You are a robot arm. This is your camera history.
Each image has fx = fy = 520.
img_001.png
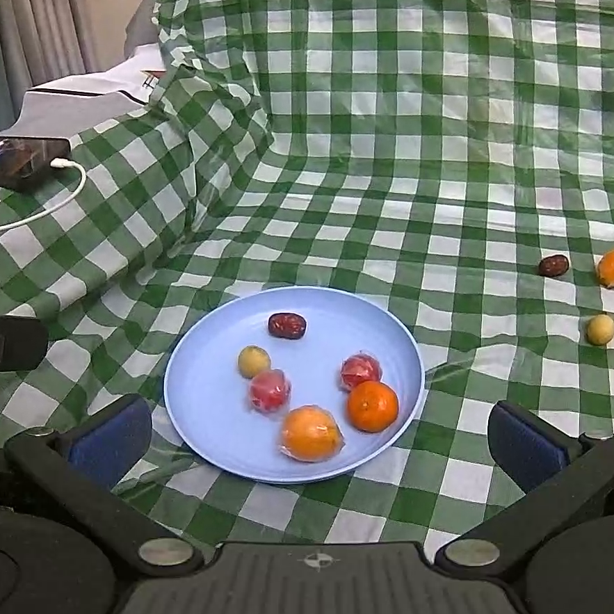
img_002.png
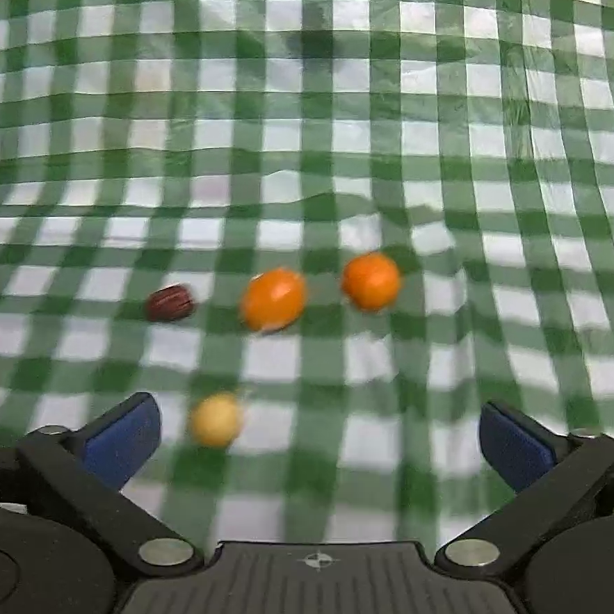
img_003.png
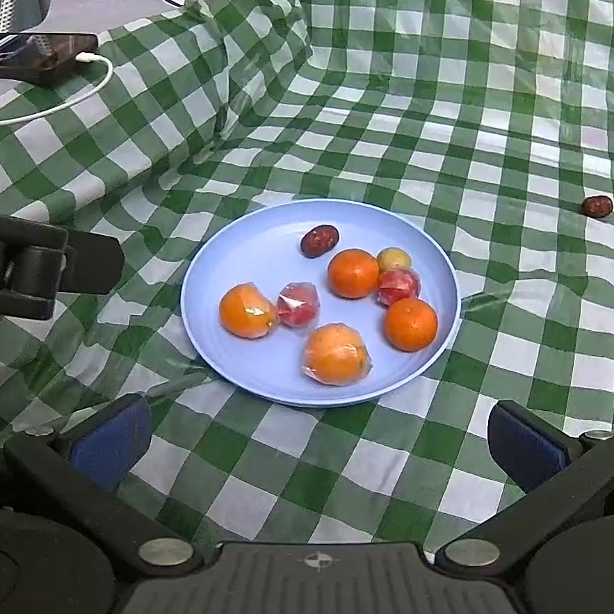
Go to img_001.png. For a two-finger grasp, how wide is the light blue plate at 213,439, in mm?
194 millimeters
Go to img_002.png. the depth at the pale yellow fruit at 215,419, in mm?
247 millimeters
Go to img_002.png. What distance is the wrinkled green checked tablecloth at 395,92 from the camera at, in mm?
439 millimeters
